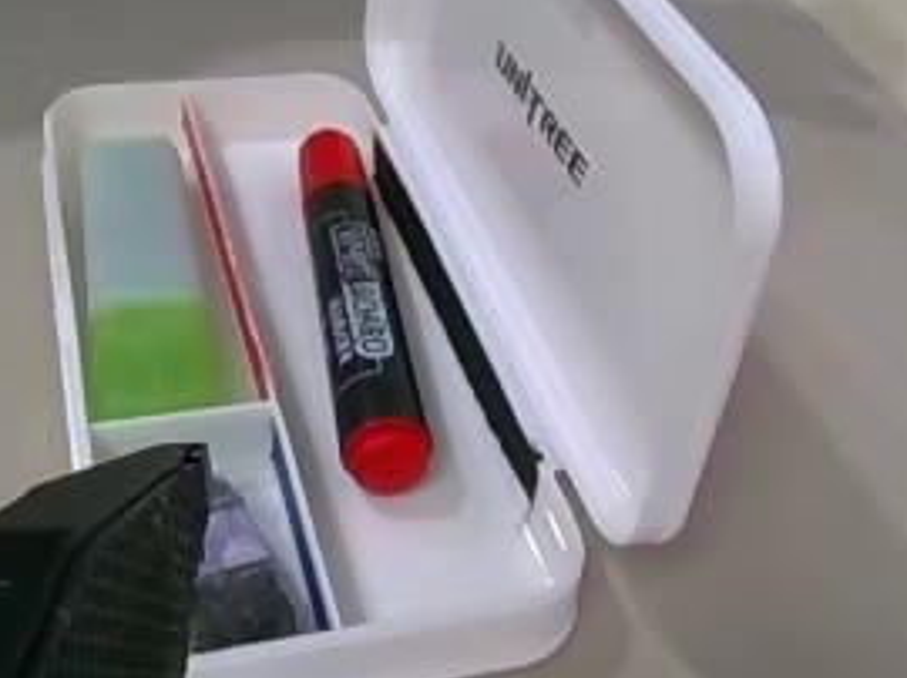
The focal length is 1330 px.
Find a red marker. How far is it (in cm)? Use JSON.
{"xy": [384, 444], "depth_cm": 25.5}
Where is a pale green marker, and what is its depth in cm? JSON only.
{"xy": [152, 360], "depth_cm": 26.4}
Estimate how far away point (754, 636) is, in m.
0.25
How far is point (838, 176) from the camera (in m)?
0.39
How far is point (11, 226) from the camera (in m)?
0.32
